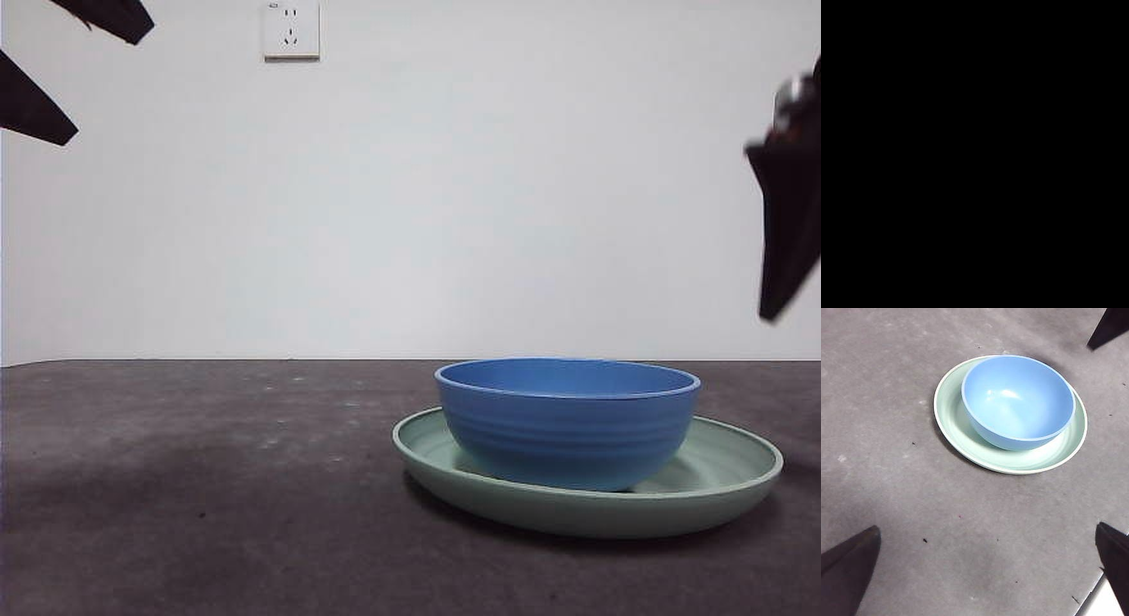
The bowl at (1017, 401) sideways from the fingers: how far? Measure in millimeters. Roughly is fine.

The lateral shift required before the jaws line up with the bowl at (1017, 401) is 37 mm right.

Relative to my fingertips, how far to the side is the plate at (956, 426)? Measure in millimeters. Roughly is fine.

The lateral shift required before the jaws line up with the plate at (956, 426) is 43 mm left.

Along the line the hand is pointing, how far ahead of the fingertips does the plate at (956, 426) lie? Measure in millimeters. Roughly is fine.

The axial distance from the jaws to the plate at (956, 426) is 253 mm.

Would the gripper still be short of the bowl at (1017, 401) after advancing 500 mm in the direction it points? Answer yes or no.

no

